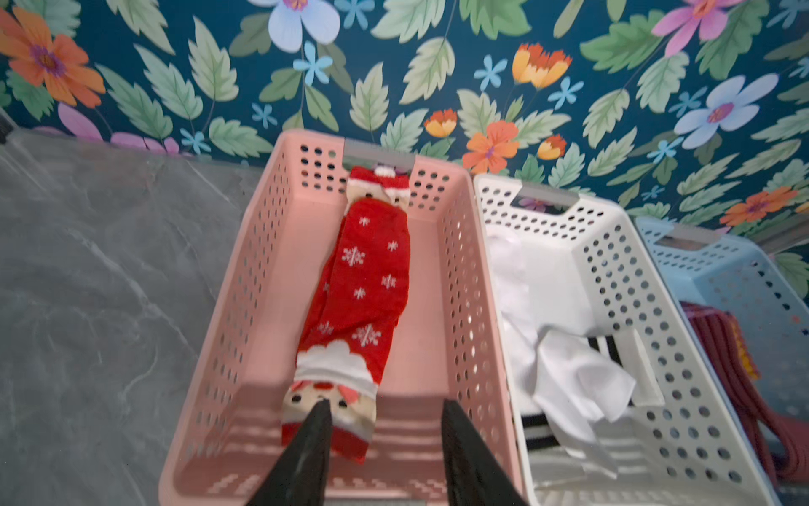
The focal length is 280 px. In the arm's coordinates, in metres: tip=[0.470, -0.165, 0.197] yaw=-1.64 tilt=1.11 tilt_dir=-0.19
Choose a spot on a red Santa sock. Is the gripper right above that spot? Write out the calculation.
Red Santa sock: pixel (360, 294)
Going straight down, the gripper lands at: (344, 445)
Error right in the picture: about 0.005 m
Error up in the picture: about 0.122 m
Picture right, in the arm's axes = (cos(yaw), sin(yaw)) = (cos(-1.64), sin(-1.64)) = (-0.069, -0.998)
Picture up, in the arm's axes = (-sin(yaw), cos(yaw)) = (0.998, -0.069)
Move = error right * picture right + error up * picture up = 0.005 * (-0.069, -0.998) + 0.122 * (0.998, -0.069) = (0.121, -0.013) m
New position = tip + move = (0.470, -0.165) + (0.121, -0.013) = (0.591, -0.178) m
Length of the move = sqrt(0.121^2 + (-0.013)^2) = 0.122 m
Lined up (within 0.02 m)? 0.122 >= 0.02, so no
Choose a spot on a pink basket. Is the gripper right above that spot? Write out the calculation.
Pink basket: pixel (445, 361)
Going straight down, the gripper lands at: (344, 445)
Error right in the picture: about 0.099 m
Error up in the picture: about 0.072 m
Picture right, in the arm's axes = (cos(yaw), sin(yaw)) = (cos(-1.64), sin(-1.64)) = (-0.069, -0.998)
Picture up, in the arm's axes = (-sin(yaw), cos(yaw)) = (0.998, -0.069)
Move = error right * picture right + error up * picture up = 0.099 * (-0.069, -0.998) + 0.072 * (0.998, -0.069) = (0.065, -0.104) m
New position = tip + move = (0.470, -0.165) + (0.065, -0.104) = (0.535, -0.269) m
Length of the move = sqrt(0.065^2 + (-0.104)^2) = 0.123 m
Lined up (within 0.02 m)? 0.123 >= 0.02, so no
